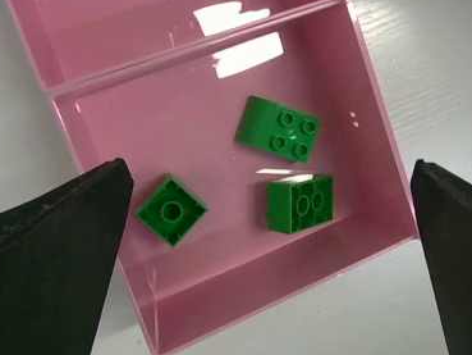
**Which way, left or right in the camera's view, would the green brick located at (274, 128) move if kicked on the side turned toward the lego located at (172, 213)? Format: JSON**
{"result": "right"}

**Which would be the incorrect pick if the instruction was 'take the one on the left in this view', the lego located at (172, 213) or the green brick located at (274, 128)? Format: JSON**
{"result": "the green brick"}

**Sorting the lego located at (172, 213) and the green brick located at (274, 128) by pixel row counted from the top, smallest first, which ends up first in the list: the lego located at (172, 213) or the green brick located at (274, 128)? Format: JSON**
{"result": "the green brick"}

